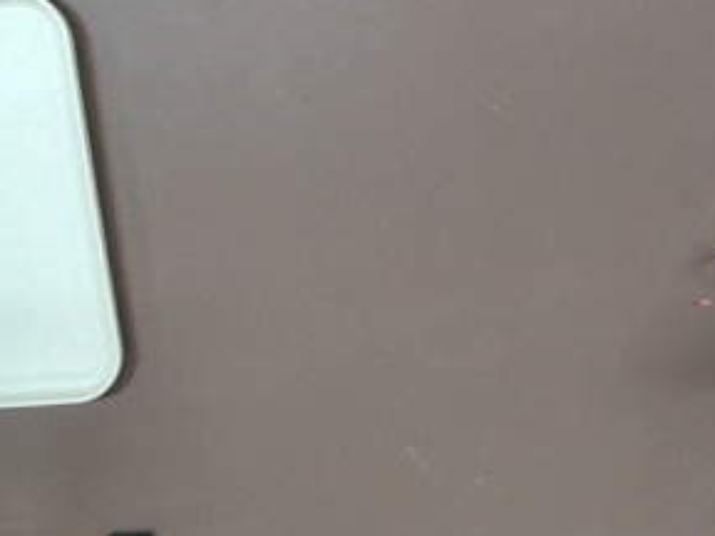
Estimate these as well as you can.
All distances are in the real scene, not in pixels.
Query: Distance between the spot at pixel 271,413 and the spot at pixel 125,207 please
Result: 159 millimeters
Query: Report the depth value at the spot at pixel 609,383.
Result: 604 millimeters
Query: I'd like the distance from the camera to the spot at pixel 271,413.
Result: 656 millimeters
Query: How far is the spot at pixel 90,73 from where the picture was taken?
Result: 625 millimeters
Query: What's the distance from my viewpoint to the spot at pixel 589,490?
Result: 623 millimeters
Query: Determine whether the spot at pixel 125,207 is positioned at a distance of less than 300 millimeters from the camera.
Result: nope
